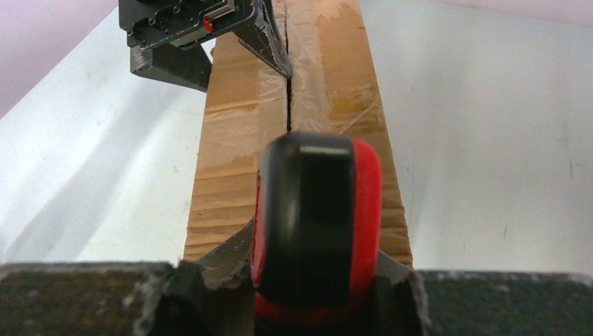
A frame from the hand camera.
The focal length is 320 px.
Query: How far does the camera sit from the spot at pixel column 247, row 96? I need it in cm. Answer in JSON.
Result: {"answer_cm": 25.3}
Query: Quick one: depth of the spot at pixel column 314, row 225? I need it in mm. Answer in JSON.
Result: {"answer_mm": 69}
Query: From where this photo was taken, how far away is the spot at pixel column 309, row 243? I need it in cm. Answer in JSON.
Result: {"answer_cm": 6.9}
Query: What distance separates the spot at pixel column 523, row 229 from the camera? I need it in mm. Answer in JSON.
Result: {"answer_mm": 393}
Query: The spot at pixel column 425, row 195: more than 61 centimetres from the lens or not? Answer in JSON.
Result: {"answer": false}
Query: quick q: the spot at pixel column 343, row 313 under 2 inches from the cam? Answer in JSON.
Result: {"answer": false}
